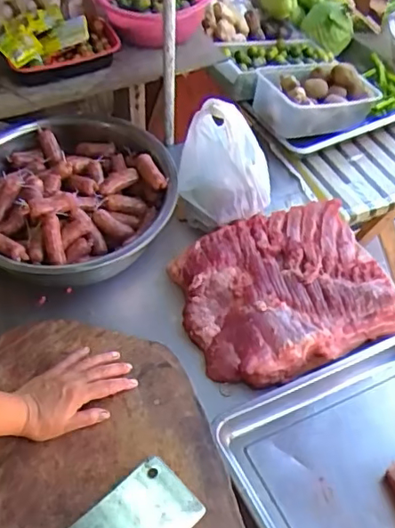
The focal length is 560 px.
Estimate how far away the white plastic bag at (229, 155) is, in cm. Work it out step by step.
Edge pixels: (219, 99), (219, 226)
True size ≈ 21.3 cm
Size in the image = 226 − 99 = 127 px
Depth = focal length × true size / size in the image = 560 × 21.3 / 127 = 93.9 cm
